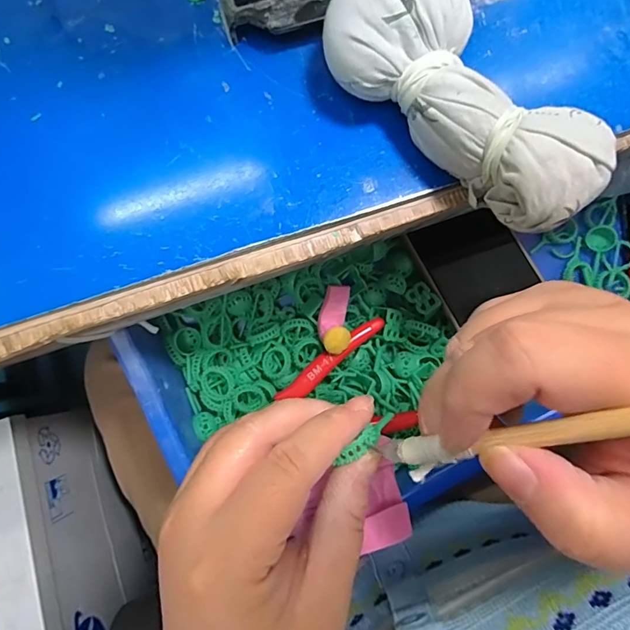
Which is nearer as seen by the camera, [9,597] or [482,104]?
[482,104]

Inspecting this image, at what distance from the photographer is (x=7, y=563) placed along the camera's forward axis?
32.8cm

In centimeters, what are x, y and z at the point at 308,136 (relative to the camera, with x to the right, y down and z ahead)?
(-0.3, -8.8, 20.5)

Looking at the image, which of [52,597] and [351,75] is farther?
[52,597]

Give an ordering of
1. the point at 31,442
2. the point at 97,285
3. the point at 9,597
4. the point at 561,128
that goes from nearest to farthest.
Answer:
the point at 561,128, the point at 97,285, the point at 9,597, the point at 31,442

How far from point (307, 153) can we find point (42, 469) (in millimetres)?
343

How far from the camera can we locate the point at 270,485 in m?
0.14

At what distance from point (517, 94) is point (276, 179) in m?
0.13

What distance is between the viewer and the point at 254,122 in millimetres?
206

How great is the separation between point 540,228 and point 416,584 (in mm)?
198

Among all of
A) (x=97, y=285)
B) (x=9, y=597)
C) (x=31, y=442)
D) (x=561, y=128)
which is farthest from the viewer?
(x=31, y=442)

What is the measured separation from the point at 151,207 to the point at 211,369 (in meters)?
0.14

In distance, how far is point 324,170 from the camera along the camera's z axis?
203mm

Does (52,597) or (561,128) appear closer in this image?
(561,128)

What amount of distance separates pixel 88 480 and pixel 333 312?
30.5 cm

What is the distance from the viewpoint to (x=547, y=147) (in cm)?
16.3

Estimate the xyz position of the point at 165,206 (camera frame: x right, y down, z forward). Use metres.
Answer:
(-0.071, -0.052, 0.200)

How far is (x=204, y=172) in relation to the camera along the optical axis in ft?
0.67

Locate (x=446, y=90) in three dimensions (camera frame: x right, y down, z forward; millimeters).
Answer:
(53, -92, 170)

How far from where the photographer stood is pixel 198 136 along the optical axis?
205 mm

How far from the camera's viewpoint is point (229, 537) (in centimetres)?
13.9

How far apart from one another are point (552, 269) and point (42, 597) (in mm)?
452

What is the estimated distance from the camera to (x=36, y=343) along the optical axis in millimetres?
197
